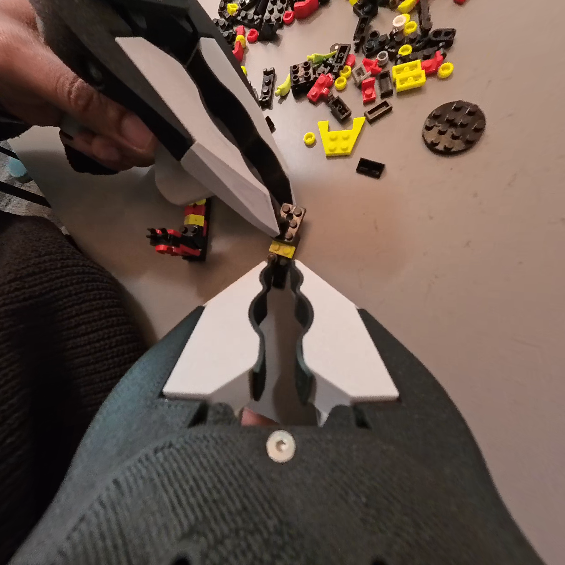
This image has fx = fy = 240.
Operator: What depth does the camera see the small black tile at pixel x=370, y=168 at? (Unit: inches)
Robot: 6.0 in
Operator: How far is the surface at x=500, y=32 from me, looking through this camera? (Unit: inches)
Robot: 5.6 in
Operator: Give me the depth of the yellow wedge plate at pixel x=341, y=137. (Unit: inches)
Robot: 6.3 in
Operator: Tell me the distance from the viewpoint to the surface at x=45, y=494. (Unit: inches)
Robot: 4.7 in
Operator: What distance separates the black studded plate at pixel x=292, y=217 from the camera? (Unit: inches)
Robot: 6.0 in
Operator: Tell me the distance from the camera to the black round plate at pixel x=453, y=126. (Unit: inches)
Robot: 5.6 in
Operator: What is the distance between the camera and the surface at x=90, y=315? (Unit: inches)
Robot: 6.1 in
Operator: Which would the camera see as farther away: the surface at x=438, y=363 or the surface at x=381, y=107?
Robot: The surface at x=381, y=107
